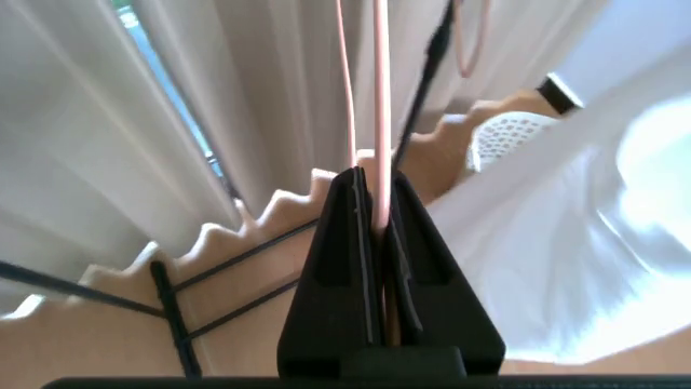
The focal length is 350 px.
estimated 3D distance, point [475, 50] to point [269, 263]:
0.936 m
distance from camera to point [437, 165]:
1.395 m
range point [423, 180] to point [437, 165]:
0.095 m
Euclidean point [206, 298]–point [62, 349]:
0.432 m
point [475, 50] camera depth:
1.012 m
